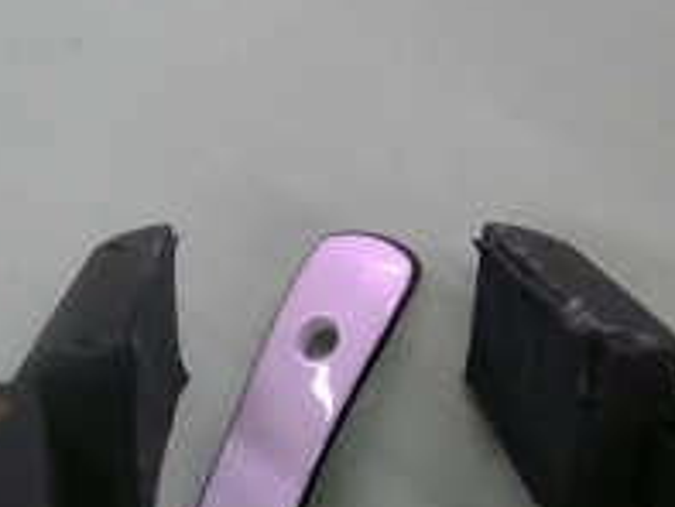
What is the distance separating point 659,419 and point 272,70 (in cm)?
8.7

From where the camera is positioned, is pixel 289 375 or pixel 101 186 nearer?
pixel 289 375

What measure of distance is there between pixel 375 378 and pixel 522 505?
0.088 ft

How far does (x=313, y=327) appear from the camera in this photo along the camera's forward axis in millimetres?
112

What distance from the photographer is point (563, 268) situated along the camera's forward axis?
86mm

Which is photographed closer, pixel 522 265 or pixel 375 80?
pixel 522 265

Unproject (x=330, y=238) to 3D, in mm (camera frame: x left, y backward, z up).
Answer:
(1, -117, 2)

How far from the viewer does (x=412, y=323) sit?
112 mm

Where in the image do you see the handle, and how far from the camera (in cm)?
[292, 429], 10.6 cm

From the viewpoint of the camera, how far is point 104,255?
96 millimetres

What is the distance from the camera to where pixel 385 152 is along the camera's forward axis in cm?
12.2

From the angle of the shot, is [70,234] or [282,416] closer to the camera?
[282,416]

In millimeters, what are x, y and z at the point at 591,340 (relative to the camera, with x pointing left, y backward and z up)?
(-24, -72, -8)

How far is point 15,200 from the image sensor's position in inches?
5.36

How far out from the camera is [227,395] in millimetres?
115

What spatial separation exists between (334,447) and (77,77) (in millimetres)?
86

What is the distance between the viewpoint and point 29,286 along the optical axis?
130 millimetres
